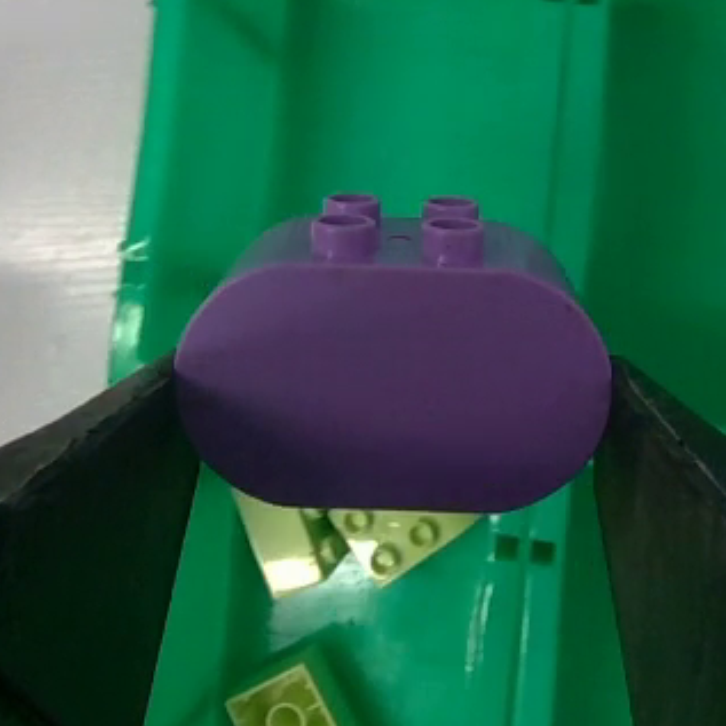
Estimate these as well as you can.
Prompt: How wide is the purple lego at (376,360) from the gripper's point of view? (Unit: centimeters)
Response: 6.0 centimetres

